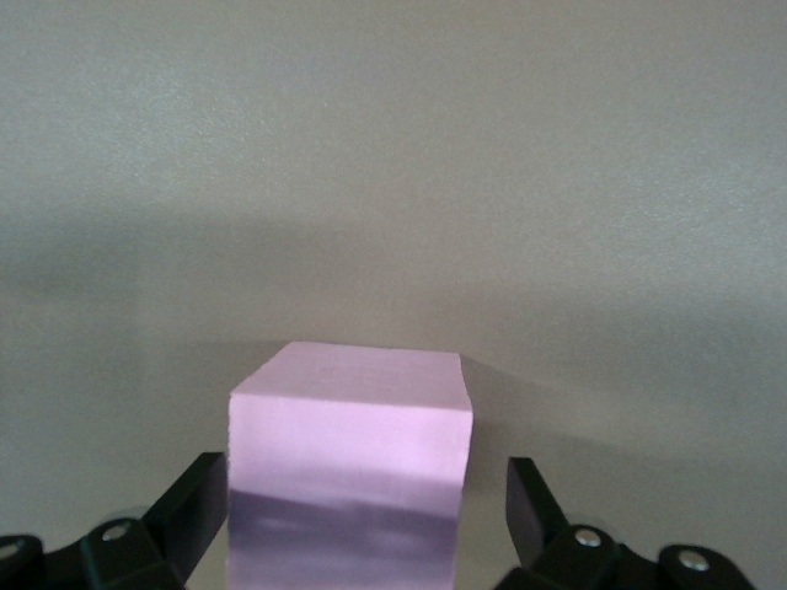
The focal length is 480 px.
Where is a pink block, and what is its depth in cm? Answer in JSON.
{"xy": [351, 435], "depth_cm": 11.5}
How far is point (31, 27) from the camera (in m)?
0.17
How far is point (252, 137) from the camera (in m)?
0.17
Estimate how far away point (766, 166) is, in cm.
16.1
